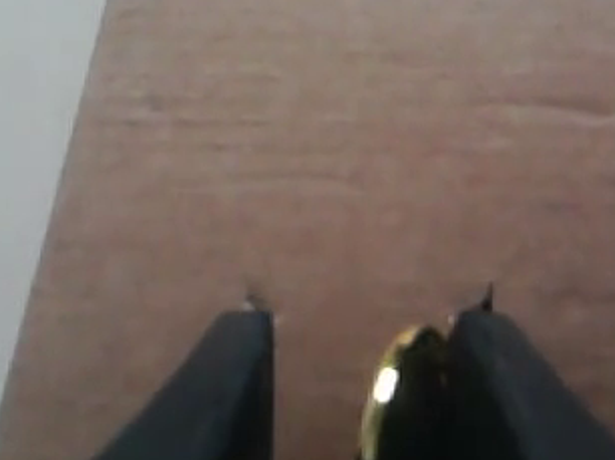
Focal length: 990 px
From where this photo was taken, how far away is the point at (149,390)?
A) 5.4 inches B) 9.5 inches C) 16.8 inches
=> A
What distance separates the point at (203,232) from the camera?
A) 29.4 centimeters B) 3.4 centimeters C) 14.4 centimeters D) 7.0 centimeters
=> C
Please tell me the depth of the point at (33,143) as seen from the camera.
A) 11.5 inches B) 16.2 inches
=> A
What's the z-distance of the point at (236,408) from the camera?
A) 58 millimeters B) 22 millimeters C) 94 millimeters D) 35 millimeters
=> C
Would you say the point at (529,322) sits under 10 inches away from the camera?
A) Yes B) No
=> A
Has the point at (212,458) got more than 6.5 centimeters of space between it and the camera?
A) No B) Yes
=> B
